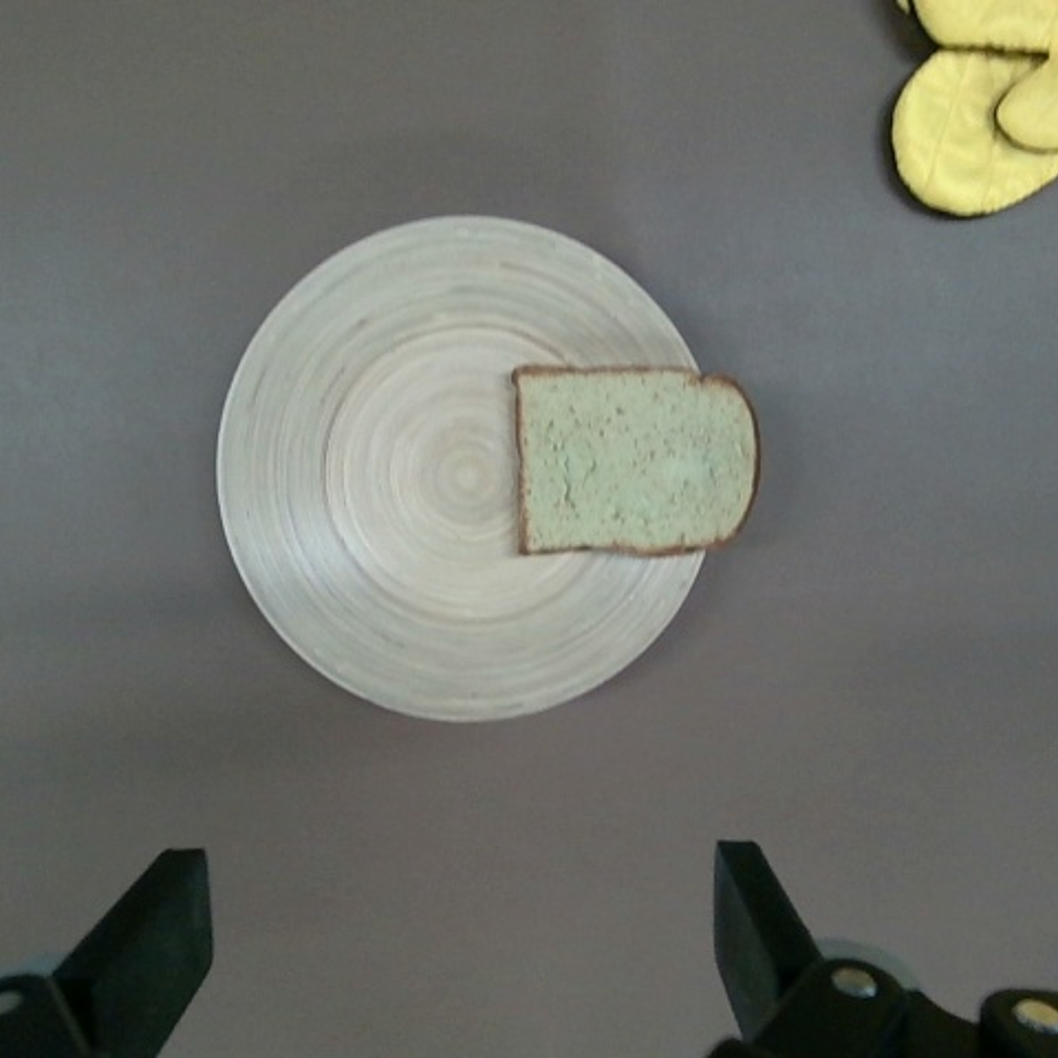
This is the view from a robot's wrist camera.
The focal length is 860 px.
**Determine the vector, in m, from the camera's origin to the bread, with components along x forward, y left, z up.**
(0.500, -0.069, 0.048)

